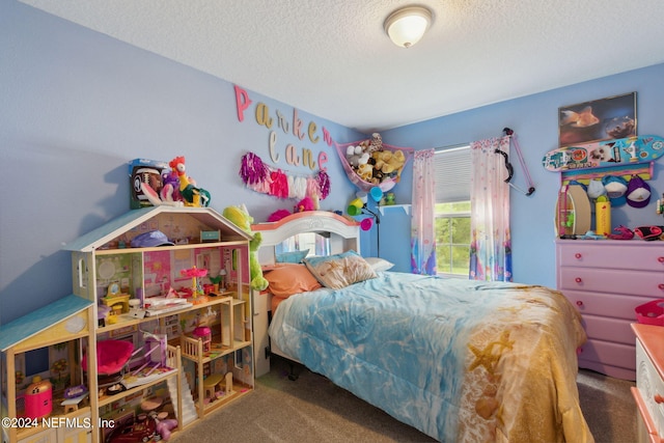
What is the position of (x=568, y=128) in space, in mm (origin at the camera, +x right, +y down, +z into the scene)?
(2241, -886, 2871)

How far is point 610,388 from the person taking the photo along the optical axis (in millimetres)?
2205

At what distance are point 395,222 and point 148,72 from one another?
3041 mm

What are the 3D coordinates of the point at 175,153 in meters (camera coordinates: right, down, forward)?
(-1.15, -0.50, 2.23)

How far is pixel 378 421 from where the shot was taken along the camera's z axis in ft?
6.10

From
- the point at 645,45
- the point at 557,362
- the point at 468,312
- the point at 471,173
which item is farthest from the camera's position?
the point at 471,173

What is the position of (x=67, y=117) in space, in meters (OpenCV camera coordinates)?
(-1.54, -0.60, 1.76)

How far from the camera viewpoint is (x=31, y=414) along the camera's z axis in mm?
1389

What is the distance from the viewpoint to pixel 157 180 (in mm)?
1917

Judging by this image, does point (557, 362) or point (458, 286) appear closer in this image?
point (557, 362)

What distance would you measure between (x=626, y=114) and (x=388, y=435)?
127 inches

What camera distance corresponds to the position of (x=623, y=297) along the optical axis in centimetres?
235

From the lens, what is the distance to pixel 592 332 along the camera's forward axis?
2459mm

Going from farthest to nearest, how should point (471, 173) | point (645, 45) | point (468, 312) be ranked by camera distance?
point (471, 173) > point (645, 45) > point (468, 312)

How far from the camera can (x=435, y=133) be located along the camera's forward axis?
3.66 metres

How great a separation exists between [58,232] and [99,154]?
518mm

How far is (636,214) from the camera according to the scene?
2.60 meters

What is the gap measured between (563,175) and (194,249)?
339 cm

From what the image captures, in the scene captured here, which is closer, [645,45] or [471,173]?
[645,45]

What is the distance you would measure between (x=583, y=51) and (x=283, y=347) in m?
3.16

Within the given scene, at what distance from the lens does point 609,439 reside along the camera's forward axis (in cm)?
167

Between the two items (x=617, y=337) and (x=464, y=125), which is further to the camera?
(x=464, y=125)

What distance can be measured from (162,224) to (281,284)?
98cm
